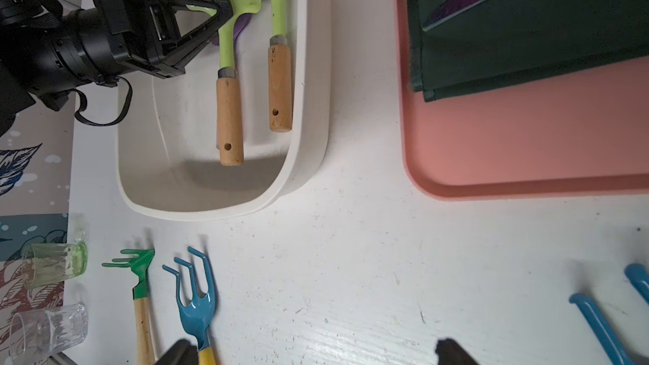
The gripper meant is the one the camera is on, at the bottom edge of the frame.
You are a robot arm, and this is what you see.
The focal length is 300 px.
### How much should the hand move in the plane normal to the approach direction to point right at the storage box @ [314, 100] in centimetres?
right 0; up 3

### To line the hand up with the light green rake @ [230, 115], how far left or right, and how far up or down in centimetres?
left 8; up 1

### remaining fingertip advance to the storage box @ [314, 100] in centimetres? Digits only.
18

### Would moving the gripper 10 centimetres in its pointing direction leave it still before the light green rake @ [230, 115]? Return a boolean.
true

